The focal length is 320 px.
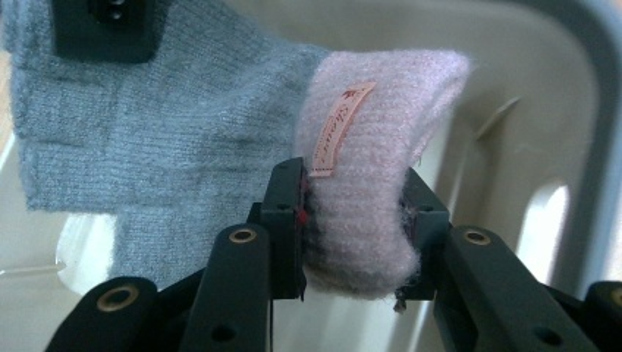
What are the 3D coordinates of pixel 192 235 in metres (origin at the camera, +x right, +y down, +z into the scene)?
(-0.045, 0.023, 0.122)

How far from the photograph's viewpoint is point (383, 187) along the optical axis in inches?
3.44

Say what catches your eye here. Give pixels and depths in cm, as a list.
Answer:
- pink cuff (382, 169): 8.9 cm
- grey knitted glove (154, 138): 12.3 cm

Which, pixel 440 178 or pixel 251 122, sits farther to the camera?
pixel 440 178

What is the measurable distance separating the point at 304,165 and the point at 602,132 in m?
0.09

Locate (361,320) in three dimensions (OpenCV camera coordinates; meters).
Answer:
(0.025, 0.072, 0.159)

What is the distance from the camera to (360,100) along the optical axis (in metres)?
0.10

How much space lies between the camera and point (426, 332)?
0.493ft

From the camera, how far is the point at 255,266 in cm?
6.2

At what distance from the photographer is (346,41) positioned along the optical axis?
156mm

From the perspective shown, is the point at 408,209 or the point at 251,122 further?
the point at 251,122

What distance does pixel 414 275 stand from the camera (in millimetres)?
81

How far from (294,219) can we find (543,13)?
0.10 metres

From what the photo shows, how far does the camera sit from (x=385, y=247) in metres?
0.08

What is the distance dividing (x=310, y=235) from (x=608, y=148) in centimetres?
8.3

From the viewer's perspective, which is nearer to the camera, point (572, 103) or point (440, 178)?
point (572, 103)

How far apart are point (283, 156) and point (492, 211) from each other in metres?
0.10

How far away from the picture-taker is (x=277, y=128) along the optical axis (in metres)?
0.13
